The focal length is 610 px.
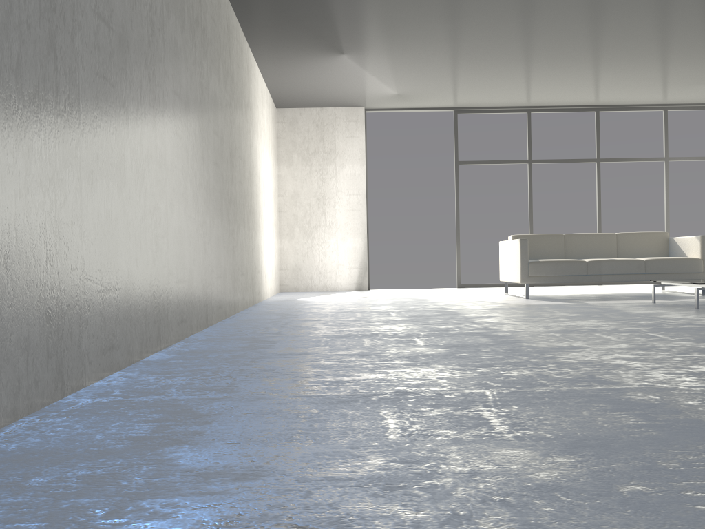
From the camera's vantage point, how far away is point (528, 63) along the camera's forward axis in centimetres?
660

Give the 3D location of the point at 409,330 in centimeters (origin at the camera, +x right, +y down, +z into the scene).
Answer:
(33, 38, 351)

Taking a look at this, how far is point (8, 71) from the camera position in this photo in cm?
160

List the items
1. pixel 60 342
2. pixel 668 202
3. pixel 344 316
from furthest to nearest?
pixel 668 202
pixel 344 316
pixel 60 342

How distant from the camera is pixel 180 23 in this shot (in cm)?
336

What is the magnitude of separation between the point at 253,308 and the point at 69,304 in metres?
3.47

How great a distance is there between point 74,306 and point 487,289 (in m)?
6.55

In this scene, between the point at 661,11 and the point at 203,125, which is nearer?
the point at 203,125

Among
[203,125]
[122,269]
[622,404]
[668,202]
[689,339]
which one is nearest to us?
[622,404]

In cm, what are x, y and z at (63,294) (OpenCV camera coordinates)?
(-89, 9, 189)

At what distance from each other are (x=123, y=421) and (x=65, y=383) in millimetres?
435

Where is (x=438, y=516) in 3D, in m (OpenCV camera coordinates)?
(0.13, 0.39, 0.96)

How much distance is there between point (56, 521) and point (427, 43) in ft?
18.7

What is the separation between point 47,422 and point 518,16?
504cm

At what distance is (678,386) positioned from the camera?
6.11 ft

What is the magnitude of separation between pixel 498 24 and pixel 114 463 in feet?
17.3

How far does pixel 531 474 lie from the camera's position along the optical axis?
1.13 m

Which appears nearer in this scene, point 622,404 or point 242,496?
point 242,496

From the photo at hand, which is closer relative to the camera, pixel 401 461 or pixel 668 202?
pixel 401 461

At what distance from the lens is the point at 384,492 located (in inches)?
41.6

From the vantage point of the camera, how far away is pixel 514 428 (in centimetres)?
144

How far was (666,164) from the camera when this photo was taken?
8538mm

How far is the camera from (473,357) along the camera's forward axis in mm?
2499
